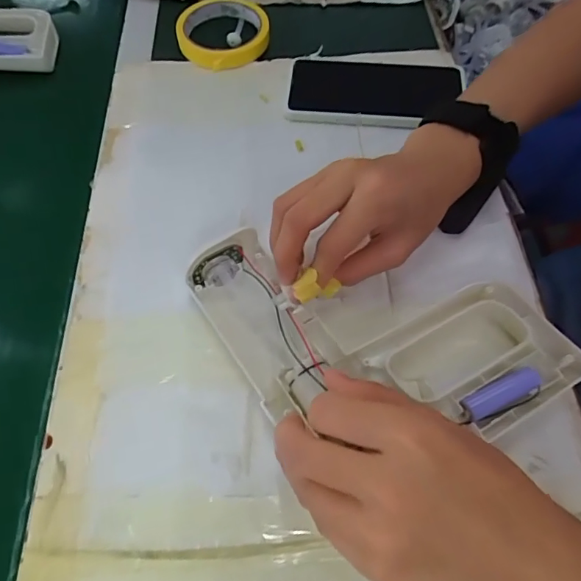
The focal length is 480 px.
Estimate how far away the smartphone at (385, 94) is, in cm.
44.5
